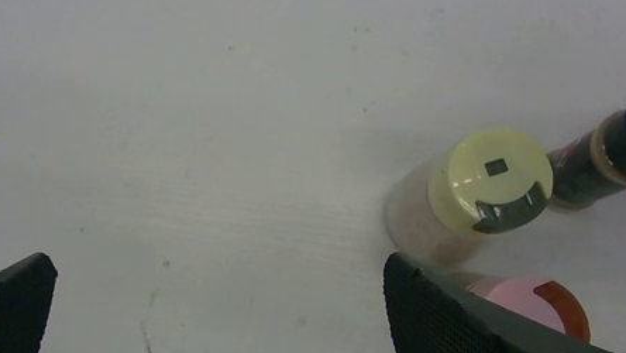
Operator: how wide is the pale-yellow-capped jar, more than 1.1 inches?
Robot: yep
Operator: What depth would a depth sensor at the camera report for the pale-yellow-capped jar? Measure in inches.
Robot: 9.6
